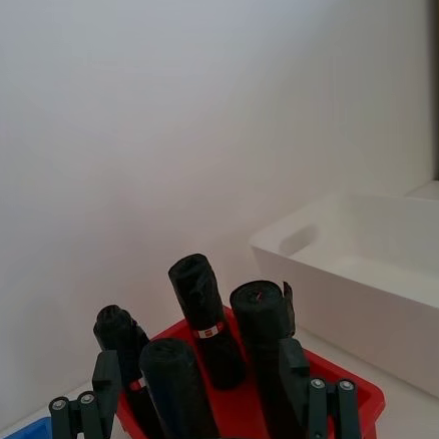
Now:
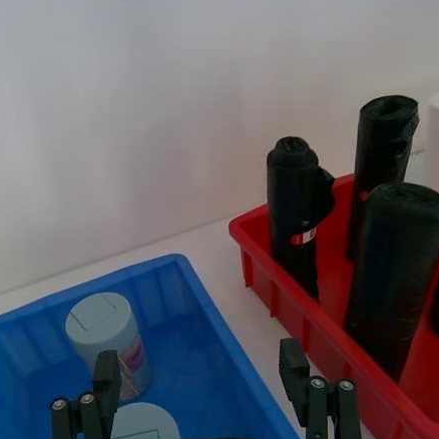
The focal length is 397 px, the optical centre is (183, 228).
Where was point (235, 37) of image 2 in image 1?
[84, 224]
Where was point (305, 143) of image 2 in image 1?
[118, 308]
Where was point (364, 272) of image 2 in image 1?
[157, 411]
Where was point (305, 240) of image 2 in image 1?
[142, 384]
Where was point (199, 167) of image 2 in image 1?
[79, 328]
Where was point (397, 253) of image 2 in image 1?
[164, 394]
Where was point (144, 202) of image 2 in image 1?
[34, 369]
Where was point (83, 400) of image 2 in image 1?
on the gripper
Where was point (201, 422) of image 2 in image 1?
out of view
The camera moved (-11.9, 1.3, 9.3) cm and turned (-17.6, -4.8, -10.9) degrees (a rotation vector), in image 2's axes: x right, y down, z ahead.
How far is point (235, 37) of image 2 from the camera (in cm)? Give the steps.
Same point in image 1: (84, 224)
Lens distortion: small
Without the rotation = (84, 224) rotated by (17.6, 4.8, 10.9) degrees = (129, 83)
Disparity in x = 129 - 235 = -106 px
Pixels from centre = 129 - 183 = -54 px
Depth = (focal length * move right - pixels from centre * move ahead) / disparity = (397 * (-11.9) - (-54) * 9.3) / (-106) = (-4724.3 - (-502.2)) / (-106) = -4222.1 / (-106) = 39.8 cm
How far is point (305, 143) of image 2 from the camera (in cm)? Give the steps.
Same point in image 1: (118, 308)
Lens distortion: small
Without the rotation = (118, 308) rotated by (17.6, 4.8, 10.9) degrees = (150, 175)
Disparity in x = 150 - 305 = -155 px
Pixels from centre = 150 - 183 = -33 px
Depth = (focal length * move right - pixels from centre * move ahead) / disparity = (397 * (-11.9) - (-33) * 9.3) / (-155) = (-4724.3 - (-306.9)) / (-155) = -4417.4 / (-155) = 28.5 cm
